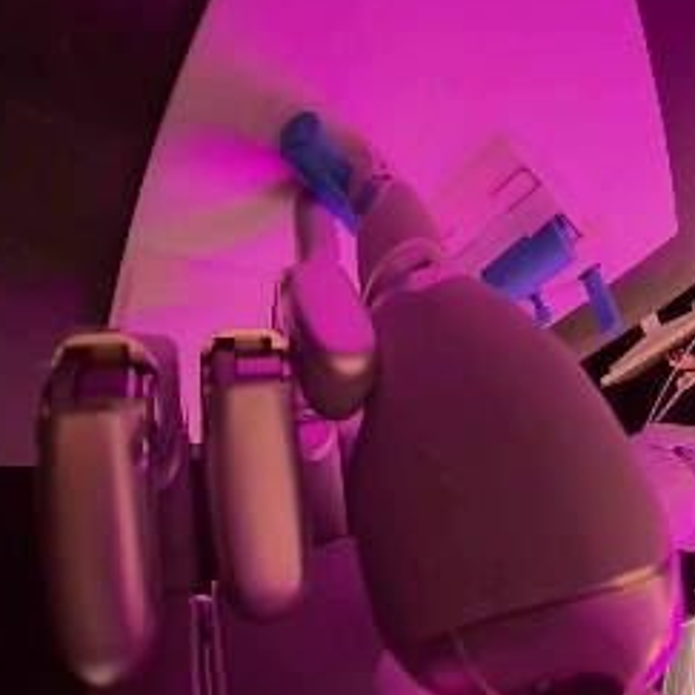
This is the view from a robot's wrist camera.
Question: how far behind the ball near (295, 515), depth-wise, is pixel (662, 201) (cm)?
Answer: Not in view.

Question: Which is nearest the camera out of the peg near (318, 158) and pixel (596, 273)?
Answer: The peg near (318, 158).

